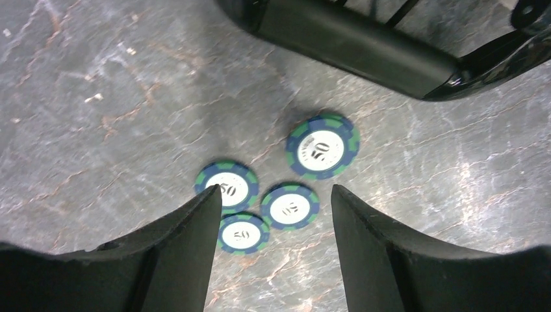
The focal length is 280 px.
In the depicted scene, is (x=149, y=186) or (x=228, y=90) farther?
(x=149, y=186)

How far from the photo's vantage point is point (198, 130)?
159mm

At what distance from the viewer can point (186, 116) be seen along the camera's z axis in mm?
154

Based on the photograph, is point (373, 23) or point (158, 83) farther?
point (158, 83)

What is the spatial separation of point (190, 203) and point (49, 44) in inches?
4.06

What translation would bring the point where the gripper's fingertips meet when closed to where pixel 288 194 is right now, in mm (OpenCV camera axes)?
(7, 6, 34)

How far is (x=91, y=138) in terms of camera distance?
0.515 feet

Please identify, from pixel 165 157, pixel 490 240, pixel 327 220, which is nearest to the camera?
pixel 165 157

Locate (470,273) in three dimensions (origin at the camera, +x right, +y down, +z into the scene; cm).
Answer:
(3.1, 1.9, 4.5)

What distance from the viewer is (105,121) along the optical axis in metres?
0.152

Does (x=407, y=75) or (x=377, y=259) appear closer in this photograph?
(x=377, y=259)

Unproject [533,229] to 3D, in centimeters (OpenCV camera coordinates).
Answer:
(20.4, 5.9, 22.4)

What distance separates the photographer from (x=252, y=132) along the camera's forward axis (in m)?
0.163

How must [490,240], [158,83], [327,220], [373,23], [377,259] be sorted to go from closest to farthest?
[377,259]
[373,23]
[158,83]
[327,220]
[490,240]

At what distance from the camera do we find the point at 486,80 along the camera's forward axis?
124mm

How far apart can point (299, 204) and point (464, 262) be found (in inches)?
5.83

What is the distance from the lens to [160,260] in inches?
2.80

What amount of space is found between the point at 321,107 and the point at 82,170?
14.7 cm

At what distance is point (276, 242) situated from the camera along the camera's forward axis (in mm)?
211

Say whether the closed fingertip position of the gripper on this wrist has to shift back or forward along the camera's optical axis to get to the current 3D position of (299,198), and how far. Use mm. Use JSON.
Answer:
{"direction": "forward", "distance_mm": 37}

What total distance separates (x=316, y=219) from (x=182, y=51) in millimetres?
137

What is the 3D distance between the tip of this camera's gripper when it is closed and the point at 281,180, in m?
0.033

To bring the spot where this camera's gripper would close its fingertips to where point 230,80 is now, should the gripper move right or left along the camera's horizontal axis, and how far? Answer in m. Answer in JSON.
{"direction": "left", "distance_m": 0.024}

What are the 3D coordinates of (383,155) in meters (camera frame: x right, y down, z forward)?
(0.065, -0.001, 0.177)

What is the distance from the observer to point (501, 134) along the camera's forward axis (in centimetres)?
17.6

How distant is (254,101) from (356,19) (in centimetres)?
6.5

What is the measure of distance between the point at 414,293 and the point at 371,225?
1.30 inches
